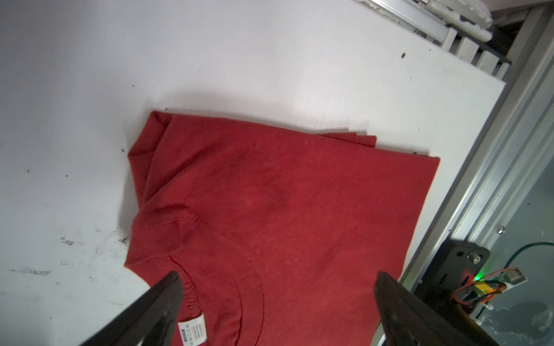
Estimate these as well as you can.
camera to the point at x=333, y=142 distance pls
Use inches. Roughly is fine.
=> 6 in
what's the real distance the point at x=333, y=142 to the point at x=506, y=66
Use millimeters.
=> 194 mm
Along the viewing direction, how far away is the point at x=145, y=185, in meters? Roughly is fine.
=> 0.13 m
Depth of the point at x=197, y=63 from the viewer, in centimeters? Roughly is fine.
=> 12 cm
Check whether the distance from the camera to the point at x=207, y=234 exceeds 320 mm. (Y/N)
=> N
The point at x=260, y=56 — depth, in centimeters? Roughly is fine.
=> 12 cm
